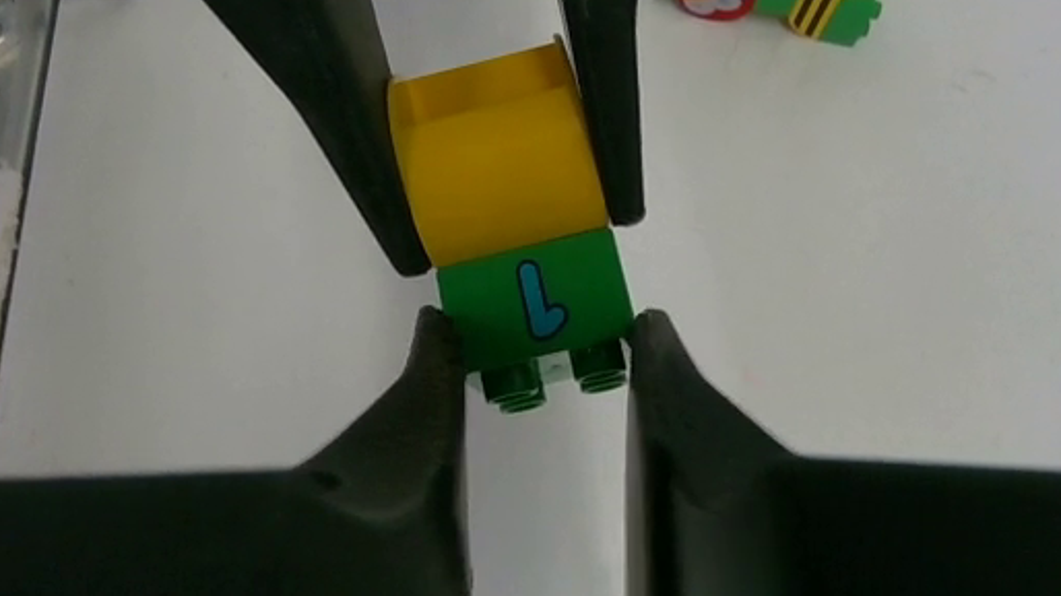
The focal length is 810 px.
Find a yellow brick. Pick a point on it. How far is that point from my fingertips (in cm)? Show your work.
Where the fingertips would meet: pixel (554, 333), depth ≈ 14.9 cm
Yellow brick: pixel (494, 149), depth ≈ 13.5 cm
Ahead = object depth - fingertip depth = 13.5 - 14.9 = -1.4 cm
Right of the fingertips ≈ -1.0 cm
Down from the fingertips ≈ -3.3 cm
Total distance = √(ahead² + right² + down²) = √((-1.4)² + (-1.0)² + (-3.3)²) = 3.7 cm
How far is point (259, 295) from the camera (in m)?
0.368
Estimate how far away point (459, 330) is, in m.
0.137
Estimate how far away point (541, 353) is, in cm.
13.5
